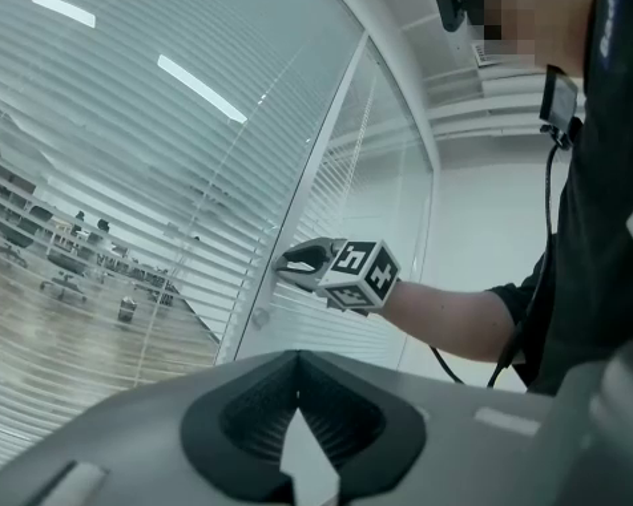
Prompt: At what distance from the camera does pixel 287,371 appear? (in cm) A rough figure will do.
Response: Approx. 9 cm.

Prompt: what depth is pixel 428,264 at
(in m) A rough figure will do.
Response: Approx. 1.01 m.

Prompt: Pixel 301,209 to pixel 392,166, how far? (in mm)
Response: Approx. 513 mm.

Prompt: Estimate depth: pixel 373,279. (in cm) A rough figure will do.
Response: Approx. 24 cm.

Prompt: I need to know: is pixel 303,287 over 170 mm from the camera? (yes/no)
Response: Yes.

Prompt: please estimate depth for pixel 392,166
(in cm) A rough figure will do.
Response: Approx. 73 cm.

